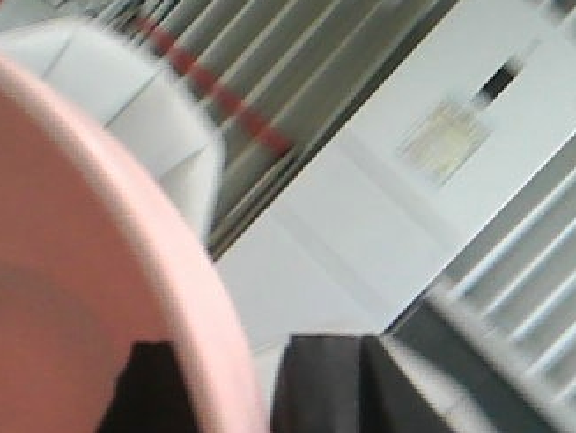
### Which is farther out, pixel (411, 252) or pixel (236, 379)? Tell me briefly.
Farther: pixel (411, 252)

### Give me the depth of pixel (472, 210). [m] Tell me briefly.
Maybe 2.80 m.

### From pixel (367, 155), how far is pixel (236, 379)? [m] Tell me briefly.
About 2.77 m.

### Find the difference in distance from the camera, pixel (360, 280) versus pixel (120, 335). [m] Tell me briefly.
The gap is 2.71 m.

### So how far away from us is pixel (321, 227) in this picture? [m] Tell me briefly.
Looks like 2.88 m.

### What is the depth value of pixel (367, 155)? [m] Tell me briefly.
2.85 m.

